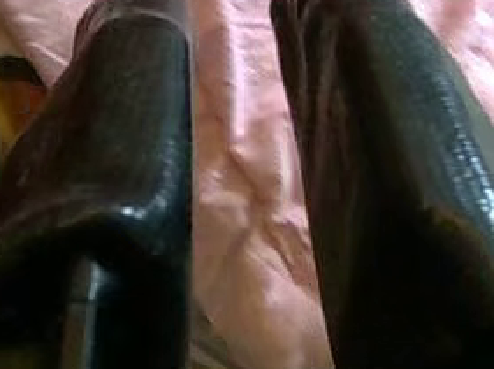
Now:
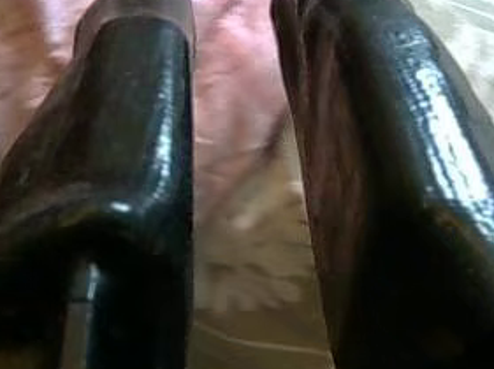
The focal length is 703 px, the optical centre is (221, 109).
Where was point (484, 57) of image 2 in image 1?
out of view
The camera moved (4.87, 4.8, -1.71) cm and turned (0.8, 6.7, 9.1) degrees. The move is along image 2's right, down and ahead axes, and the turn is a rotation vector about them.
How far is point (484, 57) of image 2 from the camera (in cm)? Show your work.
Same point in image 1: out of view, so can't triangulate
Depth ≈ 34.9 cm
